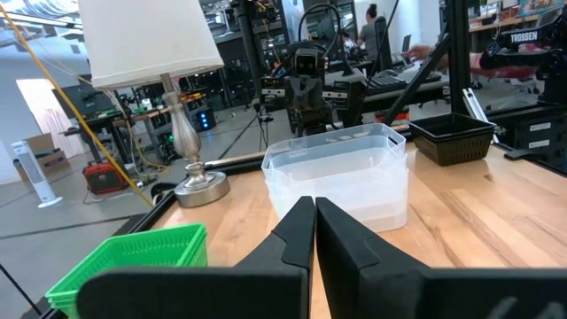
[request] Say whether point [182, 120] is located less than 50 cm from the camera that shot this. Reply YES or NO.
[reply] NO
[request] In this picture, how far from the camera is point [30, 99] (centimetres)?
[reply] 435.7 cm
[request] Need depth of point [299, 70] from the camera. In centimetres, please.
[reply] 58.1 cm
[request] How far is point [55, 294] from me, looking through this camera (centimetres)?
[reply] 30.8 cm
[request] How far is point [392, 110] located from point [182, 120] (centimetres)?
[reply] 52.3 cm
